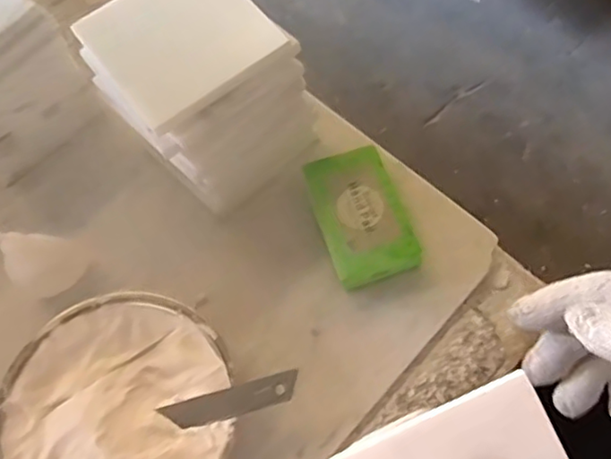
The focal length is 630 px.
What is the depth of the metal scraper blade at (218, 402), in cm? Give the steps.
Opposite edges: (158, 413), (298, 372)
Actual span ≈ 8.8 cm
Span in the image = √((298 - 158)² + (413 - 372)²) = 146 px
Depth = focal length · actual span / span in the image = 630 · 8.8 / 146 = 38.0 cm
